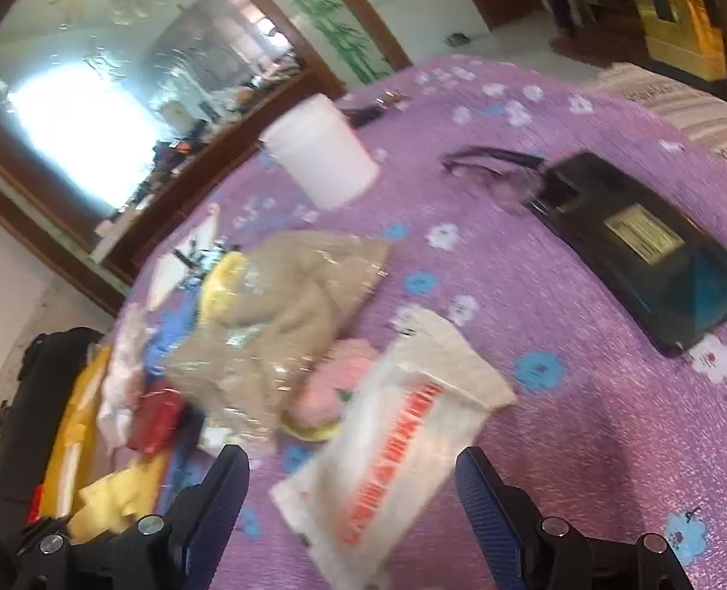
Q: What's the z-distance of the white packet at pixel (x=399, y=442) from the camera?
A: 14.1 centimetres
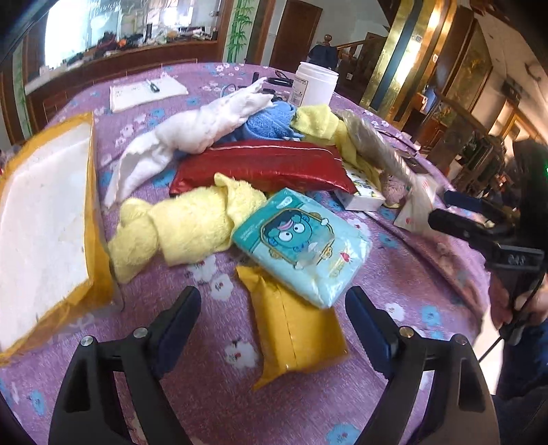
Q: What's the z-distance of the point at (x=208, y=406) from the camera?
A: 8.8 centimetres
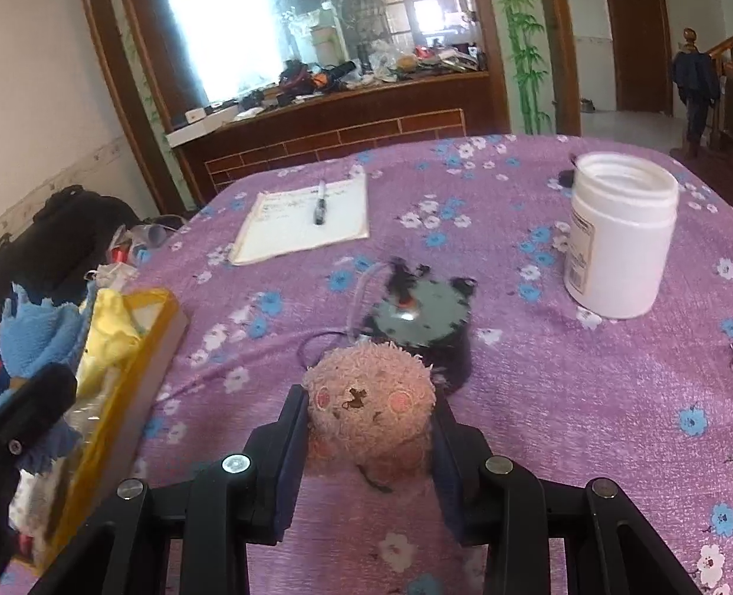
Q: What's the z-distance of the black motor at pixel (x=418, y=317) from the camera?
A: 20.8 centimetres
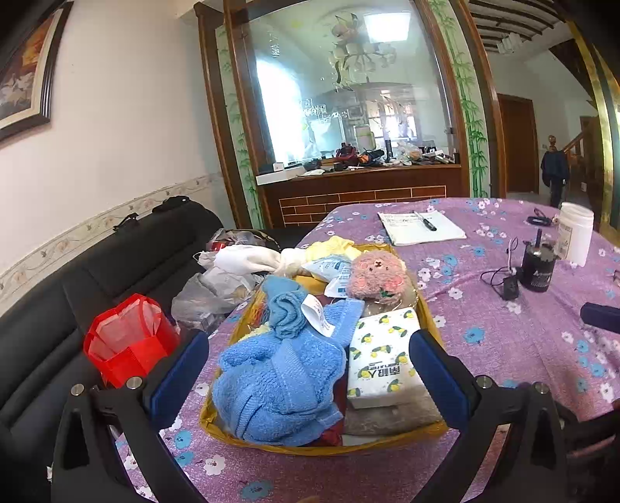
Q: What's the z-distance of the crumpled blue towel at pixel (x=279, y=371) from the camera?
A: 12.9 centimetres
